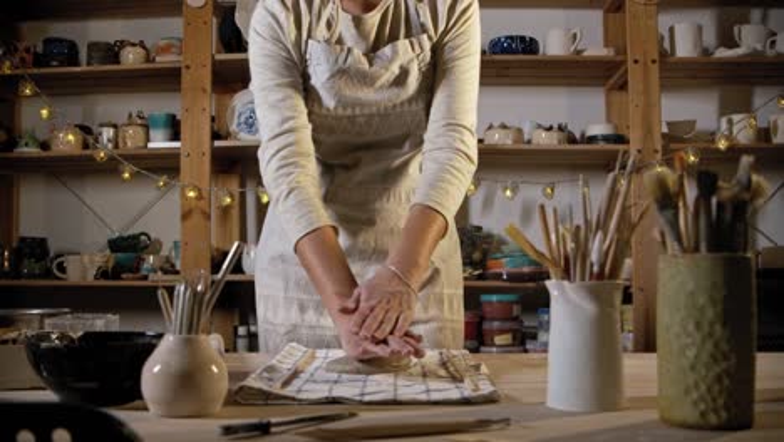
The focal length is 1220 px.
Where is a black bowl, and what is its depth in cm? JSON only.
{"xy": [92, 364], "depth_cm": 176.6}
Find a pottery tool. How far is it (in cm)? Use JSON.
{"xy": [278, 424], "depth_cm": 163.3}
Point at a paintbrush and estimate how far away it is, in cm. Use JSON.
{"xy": [665, 203], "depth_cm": 161.6}
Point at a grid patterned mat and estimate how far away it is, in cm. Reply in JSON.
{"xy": [382, 387], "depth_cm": 190.2}
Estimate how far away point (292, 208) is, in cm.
244.1
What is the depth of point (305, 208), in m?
2.421
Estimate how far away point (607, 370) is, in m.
1.753
